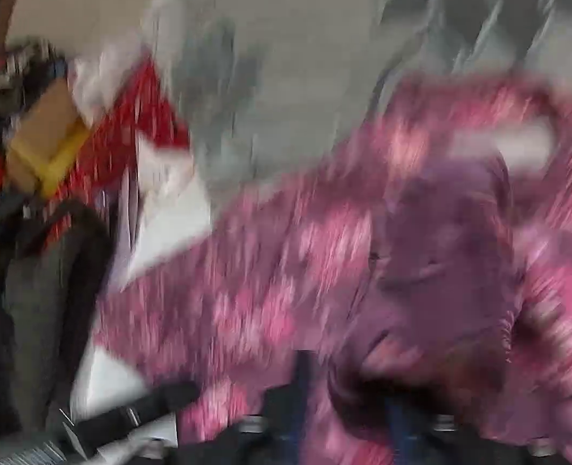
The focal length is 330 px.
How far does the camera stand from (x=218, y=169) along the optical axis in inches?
13.63

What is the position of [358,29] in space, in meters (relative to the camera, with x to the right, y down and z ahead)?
(0.046, -0.153, 0.209)

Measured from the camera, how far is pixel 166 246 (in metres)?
0.43

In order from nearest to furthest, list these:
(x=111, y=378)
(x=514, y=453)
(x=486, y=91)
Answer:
(x=514, y=453) → (x=486, y=91) → (x=111, y=378)

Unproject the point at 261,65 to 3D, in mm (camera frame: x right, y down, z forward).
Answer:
(-26, -146, 263)

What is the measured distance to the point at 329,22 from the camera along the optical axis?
0.22 m

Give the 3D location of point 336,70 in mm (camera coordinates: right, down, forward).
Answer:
(35, -128, 236)

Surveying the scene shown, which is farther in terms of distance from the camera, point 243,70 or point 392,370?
point 243,70

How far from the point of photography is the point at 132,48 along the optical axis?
1.663 ft

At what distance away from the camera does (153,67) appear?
0.47m

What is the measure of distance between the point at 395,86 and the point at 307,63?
0.07 metres

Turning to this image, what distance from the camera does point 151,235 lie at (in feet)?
1.62

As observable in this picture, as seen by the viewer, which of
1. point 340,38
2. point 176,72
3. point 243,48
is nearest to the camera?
point 340,38

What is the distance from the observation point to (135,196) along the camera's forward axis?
24.26 inches

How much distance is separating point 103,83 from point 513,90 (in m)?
0.65

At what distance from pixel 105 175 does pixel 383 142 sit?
2.393 feet

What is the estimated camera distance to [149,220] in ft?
1.77

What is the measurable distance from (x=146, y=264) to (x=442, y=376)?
1.455 feet

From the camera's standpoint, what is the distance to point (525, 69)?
0.16 meters

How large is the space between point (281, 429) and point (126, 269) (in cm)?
50.6

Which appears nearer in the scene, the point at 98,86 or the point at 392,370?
the point at 392,370
